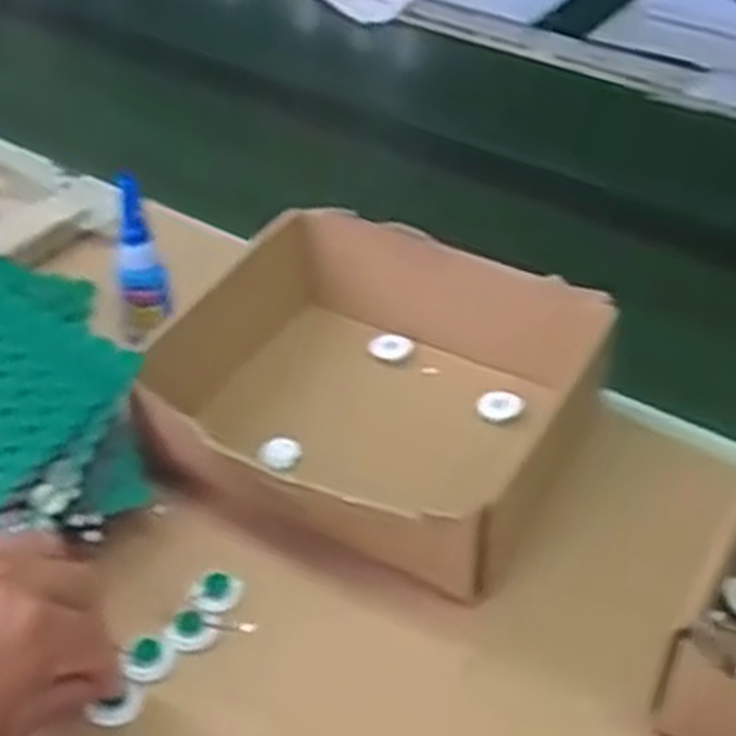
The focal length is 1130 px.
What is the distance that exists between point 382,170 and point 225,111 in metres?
0.214

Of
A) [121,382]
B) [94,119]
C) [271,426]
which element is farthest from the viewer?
[94,119]

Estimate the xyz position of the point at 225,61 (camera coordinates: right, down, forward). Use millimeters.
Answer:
(-176, -380, 1410)

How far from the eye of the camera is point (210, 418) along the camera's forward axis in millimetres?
642

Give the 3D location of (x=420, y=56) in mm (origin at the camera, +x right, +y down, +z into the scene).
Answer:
(53, -315, 1144)

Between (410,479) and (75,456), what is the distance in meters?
0.182

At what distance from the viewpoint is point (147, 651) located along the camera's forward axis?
520 millimetres

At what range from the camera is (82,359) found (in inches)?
22.55

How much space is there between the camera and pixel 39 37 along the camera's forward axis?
144.6 centimetres

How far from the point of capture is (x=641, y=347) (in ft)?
4.221

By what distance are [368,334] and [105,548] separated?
0.218 metres

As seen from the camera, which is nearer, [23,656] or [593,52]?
[23,656]

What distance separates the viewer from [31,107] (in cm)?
149.7

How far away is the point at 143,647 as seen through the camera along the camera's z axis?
0.520m

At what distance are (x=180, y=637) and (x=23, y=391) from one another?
14.1 cm

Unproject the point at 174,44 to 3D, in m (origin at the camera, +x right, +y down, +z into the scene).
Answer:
(-0.240, -0.401, 1.410)

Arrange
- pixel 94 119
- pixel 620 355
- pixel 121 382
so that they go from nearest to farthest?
pixel 121 382, pixel 620 355, pixel 94 119

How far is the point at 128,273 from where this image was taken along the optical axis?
66.2cm

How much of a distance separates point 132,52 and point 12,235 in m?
0.750

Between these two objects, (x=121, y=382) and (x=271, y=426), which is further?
(x=271, y=426)

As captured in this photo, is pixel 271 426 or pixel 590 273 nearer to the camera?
pixel 271 426

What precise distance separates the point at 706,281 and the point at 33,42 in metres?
0.888

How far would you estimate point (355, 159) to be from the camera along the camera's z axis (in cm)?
147.1
